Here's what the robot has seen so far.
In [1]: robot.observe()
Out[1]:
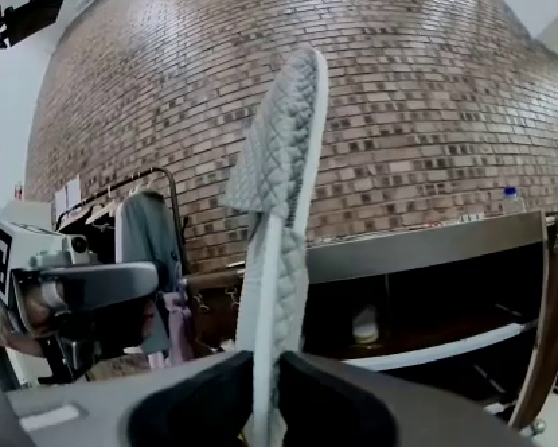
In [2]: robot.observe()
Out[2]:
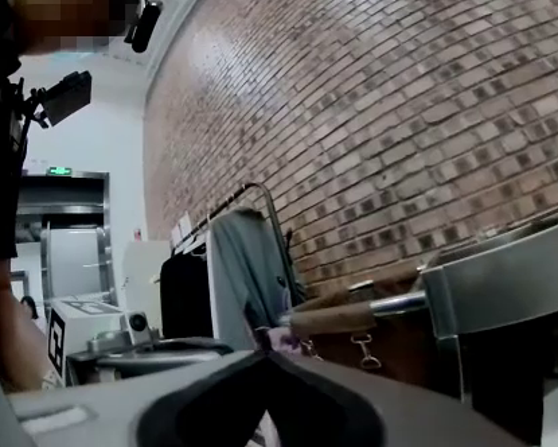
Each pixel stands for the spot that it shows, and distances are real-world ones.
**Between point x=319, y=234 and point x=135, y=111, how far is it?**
roughly 425.5cm

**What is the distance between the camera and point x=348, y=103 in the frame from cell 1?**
roughly 91.6cm

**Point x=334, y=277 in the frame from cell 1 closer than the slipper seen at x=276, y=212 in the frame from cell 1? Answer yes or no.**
no

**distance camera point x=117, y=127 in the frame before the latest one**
roughly 114.3cm

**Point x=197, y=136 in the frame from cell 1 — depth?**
roughly 102.2cm

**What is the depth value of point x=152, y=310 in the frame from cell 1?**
roughly 15.0cm

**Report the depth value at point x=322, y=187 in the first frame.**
roughly 91.0cm

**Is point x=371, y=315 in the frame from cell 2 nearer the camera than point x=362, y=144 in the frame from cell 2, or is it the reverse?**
point x=371, y=315 in the frame from cell 2

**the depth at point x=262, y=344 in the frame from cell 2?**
roughly 49.7cm

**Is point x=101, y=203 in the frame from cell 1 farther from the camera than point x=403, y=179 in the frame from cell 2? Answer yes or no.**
yes

